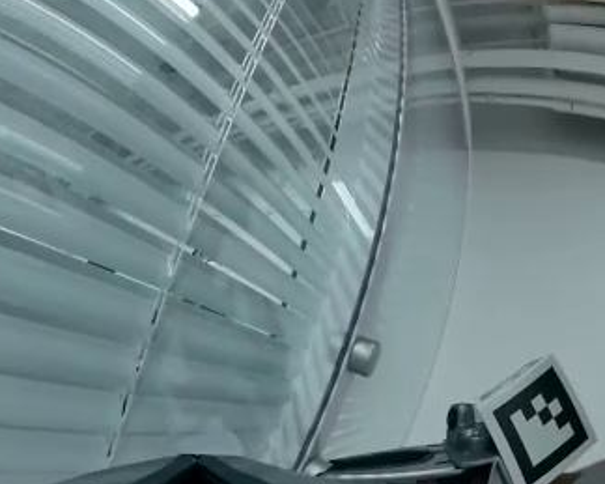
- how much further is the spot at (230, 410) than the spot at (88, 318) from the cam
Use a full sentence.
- The difference in camera distance, the spot at (230, 410) minus the spot at (88, 318), is 0.07 m.
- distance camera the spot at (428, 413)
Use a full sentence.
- The estimated depth of the spot at (428, 413) from the camera is 1.01 m.
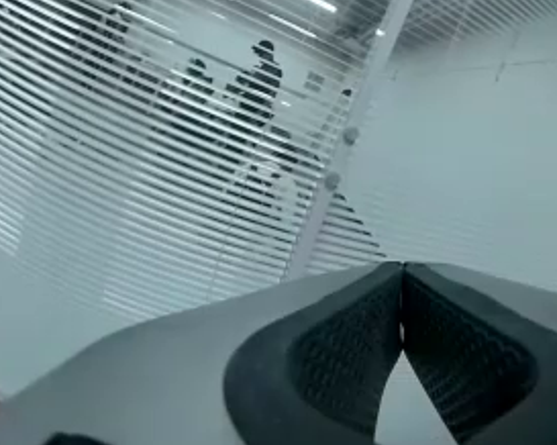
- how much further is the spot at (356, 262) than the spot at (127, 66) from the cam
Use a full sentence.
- The difference in camera distance, the spot at (356, 262) minus the spot at (127, 66), is 0.18 m.
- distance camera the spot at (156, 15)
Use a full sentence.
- The estimated depth of the spot at (156, 15) from the camera is 0.56 m.
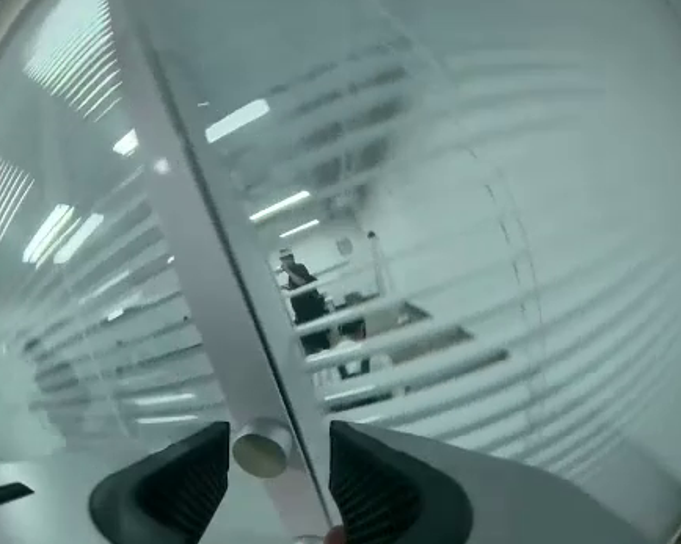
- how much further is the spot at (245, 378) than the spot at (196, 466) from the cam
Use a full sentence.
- The difference in camera distance, the spot at (245, 378) minus the spot at (196, 466), is 0.04 m.
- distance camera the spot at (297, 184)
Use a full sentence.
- The estimated depth of the spot at (297, 184) from the camera is 0.12 m.
